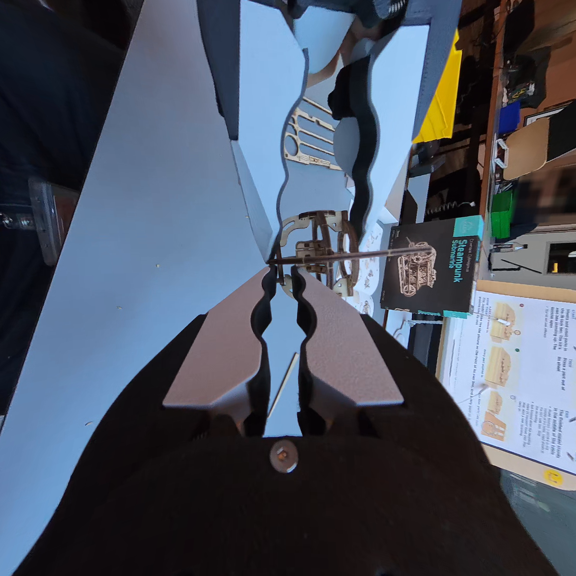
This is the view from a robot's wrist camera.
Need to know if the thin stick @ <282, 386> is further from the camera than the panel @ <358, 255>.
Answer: yes
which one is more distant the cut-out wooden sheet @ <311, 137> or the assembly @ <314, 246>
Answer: the cut-out wooden sheet
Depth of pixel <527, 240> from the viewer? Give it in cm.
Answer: approximately 345.0cm
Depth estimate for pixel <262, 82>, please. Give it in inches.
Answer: approximately 3.6in
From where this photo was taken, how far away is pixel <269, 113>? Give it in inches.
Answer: approximately 3.8in
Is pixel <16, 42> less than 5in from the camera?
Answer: no
